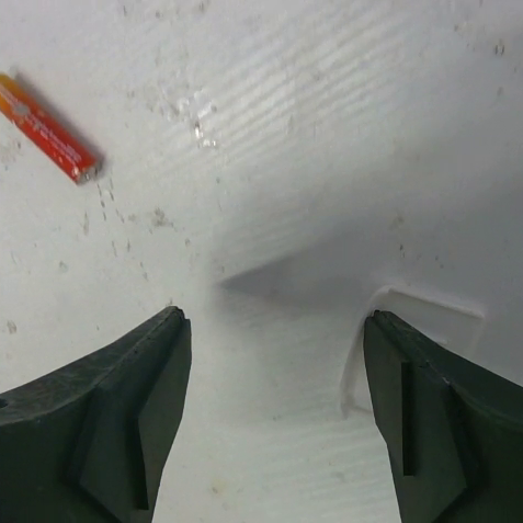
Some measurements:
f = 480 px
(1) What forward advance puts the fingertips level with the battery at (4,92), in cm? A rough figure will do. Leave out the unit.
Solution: 6
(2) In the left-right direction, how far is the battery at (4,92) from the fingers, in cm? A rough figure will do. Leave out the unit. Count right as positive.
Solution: -9
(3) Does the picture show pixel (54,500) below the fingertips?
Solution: yes
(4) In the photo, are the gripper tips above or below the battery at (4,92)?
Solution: below
